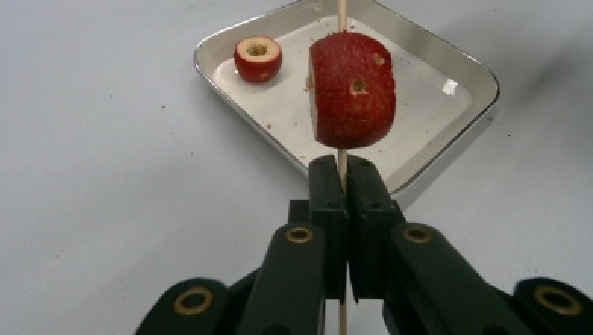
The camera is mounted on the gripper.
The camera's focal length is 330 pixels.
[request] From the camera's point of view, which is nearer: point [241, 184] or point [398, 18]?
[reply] It looks like point [241, 184] is nearer.
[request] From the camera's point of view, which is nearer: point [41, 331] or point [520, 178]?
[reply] It looks like point [41, 331] is nearer.
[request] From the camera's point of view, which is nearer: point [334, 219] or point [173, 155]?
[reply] It looks like point [334, 219] is nearer.
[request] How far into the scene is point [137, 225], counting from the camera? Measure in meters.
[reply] It's 0.150 m away.
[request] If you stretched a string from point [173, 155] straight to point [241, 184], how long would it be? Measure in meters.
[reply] Approximately 0.040 m.
